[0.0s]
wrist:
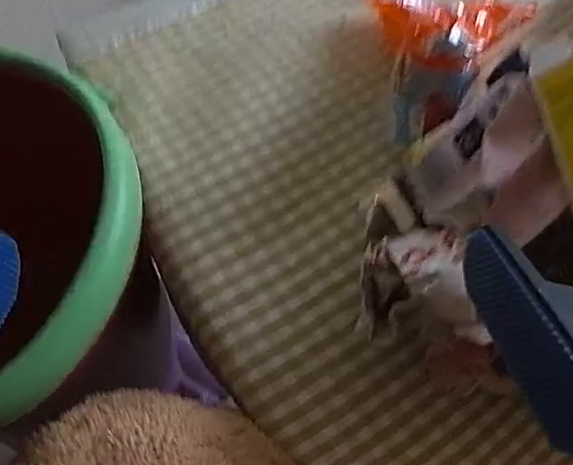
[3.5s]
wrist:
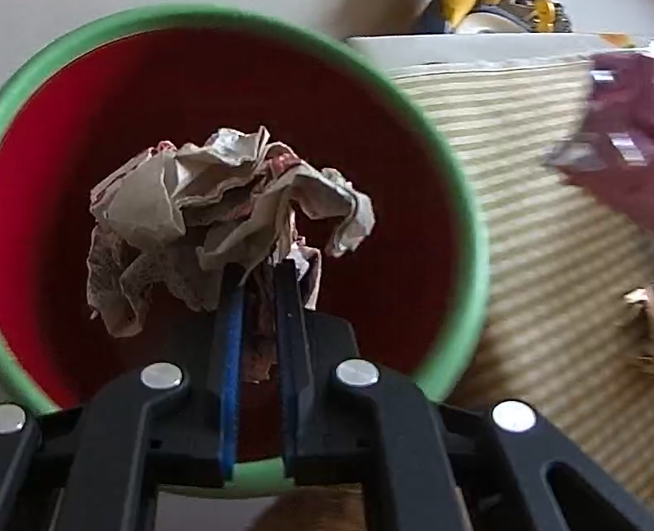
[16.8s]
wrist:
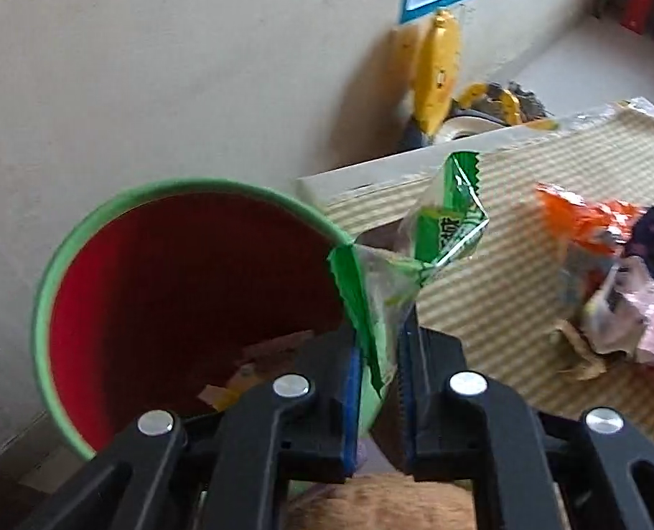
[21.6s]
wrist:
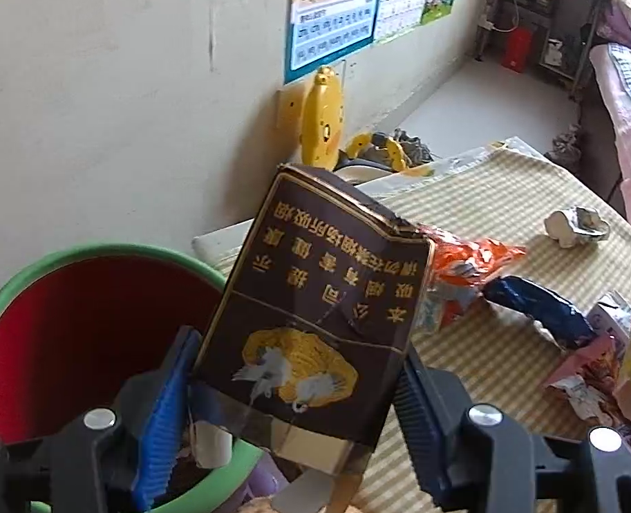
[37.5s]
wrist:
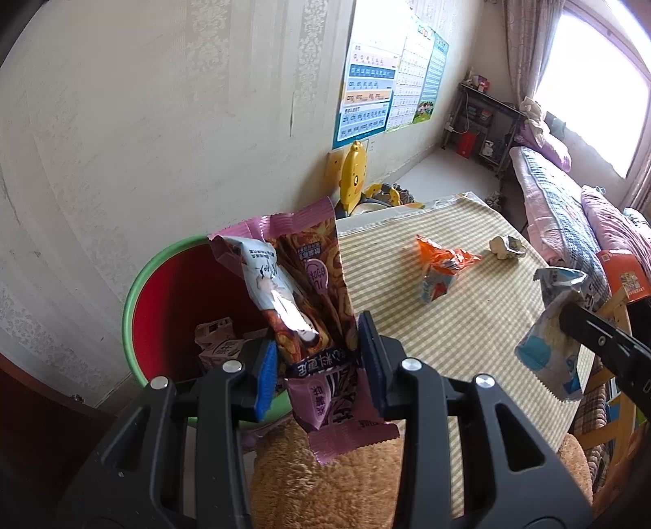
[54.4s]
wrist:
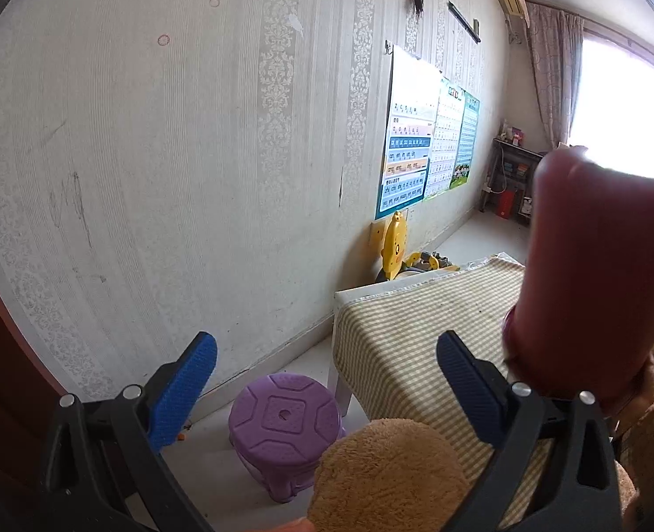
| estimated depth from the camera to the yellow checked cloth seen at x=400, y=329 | 41.3 cm |
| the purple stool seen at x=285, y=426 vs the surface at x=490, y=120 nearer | the purple stool seen at x=285, y=426 |
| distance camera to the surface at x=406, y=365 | 35.4 cm |
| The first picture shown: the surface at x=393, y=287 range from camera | 21.8 cm |
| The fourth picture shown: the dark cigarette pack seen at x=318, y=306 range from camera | 10.5 cm |
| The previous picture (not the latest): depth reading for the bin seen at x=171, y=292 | 30.3 cm |
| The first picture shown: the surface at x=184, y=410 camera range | 22.3 cm |
